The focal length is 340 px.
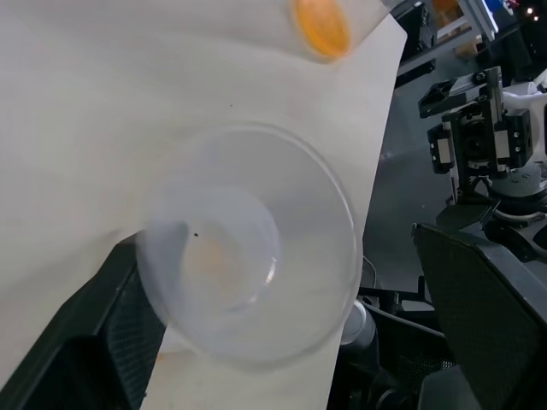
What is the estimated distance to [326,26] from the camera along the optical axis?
0.38 metres

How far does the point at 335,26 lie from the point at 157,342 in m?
0.40

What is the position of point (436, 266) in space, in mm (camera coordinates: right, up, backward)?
(44, -17, -91)

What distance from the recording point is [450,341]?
8.4cm

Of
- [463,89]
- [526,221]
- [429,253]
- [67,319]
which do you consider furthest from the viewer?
[526,221]

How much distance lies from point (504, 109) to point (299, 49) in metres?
0.21

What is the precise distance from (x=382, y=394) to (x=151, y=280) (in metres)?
0.47

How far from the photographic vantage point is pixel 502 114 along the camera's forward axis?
0.23m

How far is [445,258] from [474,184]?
0.21 meters

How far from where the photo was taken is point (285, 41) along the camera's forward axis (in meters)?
0.35

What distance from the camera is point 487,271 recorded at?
0.07 m

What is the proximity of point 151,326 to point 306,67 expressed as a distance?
342 millimetres

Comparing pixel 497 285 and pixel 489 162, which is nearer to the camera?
pixel 497 285

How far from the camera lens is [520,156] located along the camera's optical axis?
0.23 metres

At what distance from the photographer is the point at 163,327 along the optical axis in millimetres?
88

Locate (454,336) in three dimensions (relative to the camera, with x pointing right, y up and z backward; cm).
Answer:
(4.4, -3.2, -8.1)

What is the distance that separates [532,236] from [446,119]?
231 mm

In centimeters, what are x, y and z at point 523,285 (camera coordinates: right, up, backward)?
(4.7, -1.5, -6.3)

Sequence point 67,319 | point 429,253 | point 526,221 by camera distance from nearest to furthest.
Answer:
point 67,319 → point 429,253 → point 526,221

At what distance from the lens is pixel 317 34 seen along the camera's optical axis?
1.206 ft

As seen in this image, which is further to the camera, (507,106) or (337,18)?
(337,18)

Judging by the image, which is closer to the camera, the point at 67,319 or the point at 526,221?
the point at 67,319

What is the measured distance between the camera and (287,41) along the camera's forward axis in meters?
0.35
